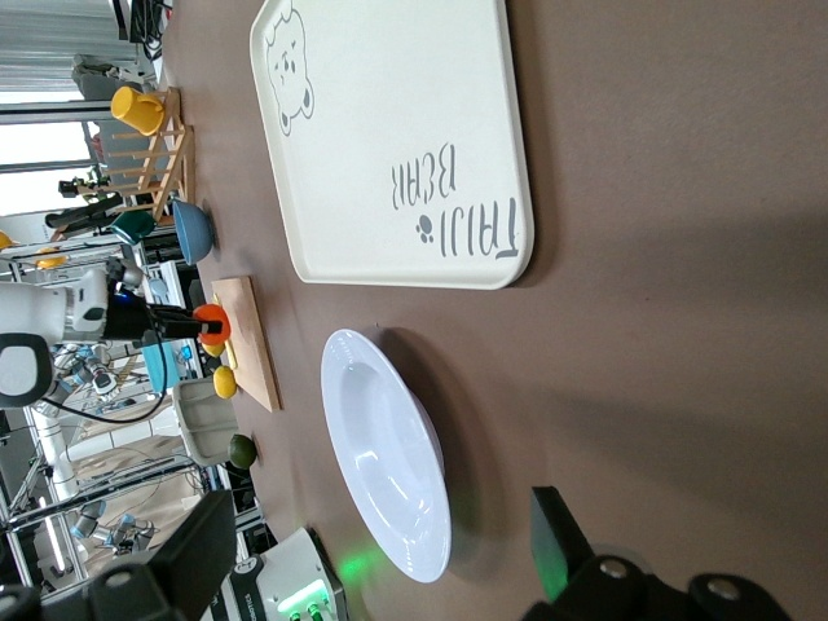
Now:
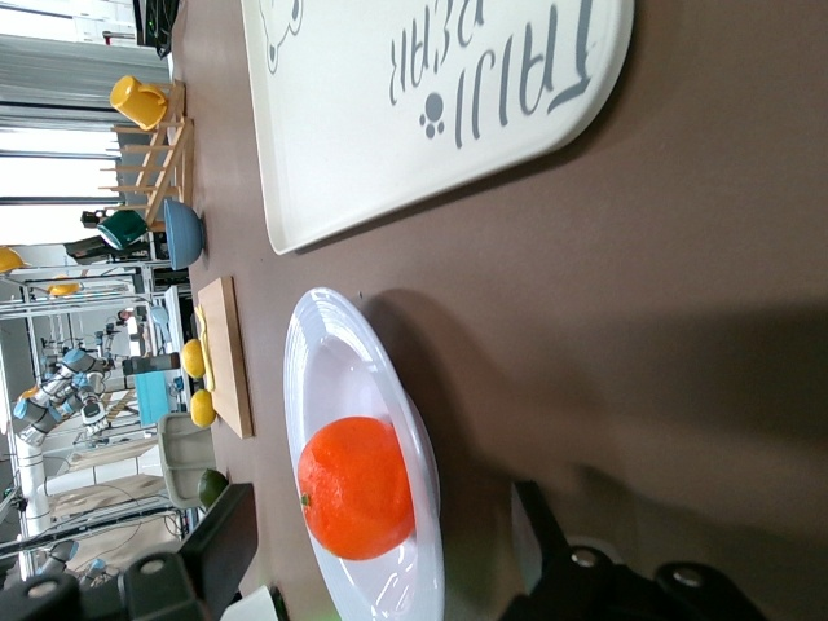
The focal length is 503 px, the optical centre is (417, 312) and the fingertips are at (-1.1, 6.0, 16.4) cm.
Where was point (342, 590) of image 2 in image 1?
[379, 527]
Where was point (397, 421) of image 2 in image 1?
[411, 419]
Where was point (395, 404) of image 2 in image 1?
[409, 408]
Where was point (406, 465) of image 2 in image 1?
[419, 446]
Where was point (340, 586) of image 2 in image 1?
[377, 524]
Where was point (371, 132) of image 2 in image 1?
[380, 220]
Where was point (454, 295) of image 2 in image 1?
[446, 344]
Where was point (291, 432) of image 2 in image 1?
[330, 423]
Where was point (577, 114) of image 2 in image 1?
[510, 273]
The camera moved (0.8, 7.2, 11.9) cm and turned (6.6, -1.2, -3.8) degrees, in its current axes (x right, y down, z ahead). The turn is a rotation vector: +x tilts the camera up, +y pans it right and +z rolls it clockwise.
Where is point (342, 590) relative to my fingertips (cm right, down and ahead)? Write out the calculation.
Match in image 1: (379, 527)
Lens distortion: small
Without the rotation = (379, 527) rotated by (-6.6, 1.2, 3.8) degrees = (371, 596)
Shift in x = 371 − 342 = 29 px
Pixels from centre = 371 − 417 = -46 px
Depth = (focal length × move right − pixels from centre × move ahead) ÷ shift = (503 × 0.8 − (-46) × 11.9) ÷ 29 = (402.4 − (-547.4)) ÷ 29 = 949.8 ÷ 29 = 32.8 cm
Right of the camera ≈ -4.9 cm
Down from the camera ≈ 18.4 cm
Offset = (right, down, depth) − fingertips = (-4.9, 18.4, 32.8) − (-1.1, 6.0, 16.4) = (-3.8, 12.4, 16.4) cm
Would closing now pinch that exact spot? no
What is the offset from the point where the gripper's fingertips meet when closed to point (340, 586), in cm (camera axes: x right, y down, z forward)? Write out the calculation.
Match in image 1: (377, 524)
Lens distortion: small
Without the rotation = (377, 524) rotated by (-6.6, 1.2, 3.8) degrees = (369, 593)
Shift in x = 369 − 340 = 29 px
Pixels from centre = 369 − 417 = -48 px
Depth = (focal length × move right − pixels from centre × move ahead) ÷ shift = (503 × 0.8 − (-48) × 11.9) ÷ 29 = (402.4 − (-571.2)) ÷ 29 = 973.6 ÷ 29 = 33.6 cm
Right of the camera ≈ -5.1 cm
Down from the camera ≈ 18.5 cm
Offset = (right, down, depth) − fingertips = (-5.1, 18.5, 33.6) − (-1.1, 6.0, 16.4) = (-4.0, 12.5, 17.2) cm
Would closing now pinch that exact spot? no
